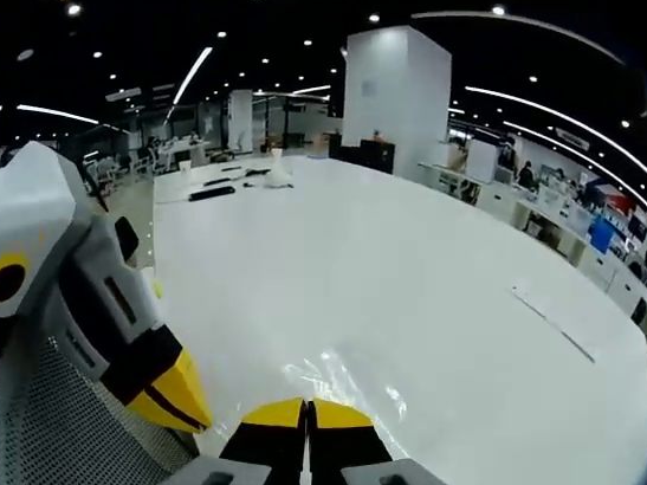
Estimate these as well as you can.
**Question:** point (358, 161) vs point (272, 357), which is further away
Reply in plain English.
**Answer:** Of point (358, 161) and point (272, 357), the one sitting further away is point (358, 161).

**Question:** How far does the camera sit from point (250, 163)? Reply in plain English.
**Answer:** The camera sees point (250, 163) at a depth of 1418mm.

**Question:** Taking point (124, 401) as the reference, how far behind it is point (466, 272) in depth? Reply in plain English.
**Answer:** The depth of point (466, 272) exceeds that of point (124, 401) by 380mm.

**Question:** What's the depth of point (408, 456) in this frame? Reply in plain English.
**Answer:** From the viewpoint of this photo, point (408, 456) is 155mm away.

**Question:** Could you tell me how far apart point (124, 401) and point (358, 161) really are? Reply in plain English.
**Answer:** Point (124, 401) and point (358, 161) sit about 2757mm from each other.

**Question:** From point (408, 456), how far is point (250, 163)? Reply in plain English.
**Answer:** As the crow flies, point (408, 456) to point (250, 163) is 1524mm.

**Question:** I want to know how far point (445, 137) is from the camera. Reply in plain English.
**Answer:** From the viewpoint of this photo, point (445, 137) is 2581mm away.

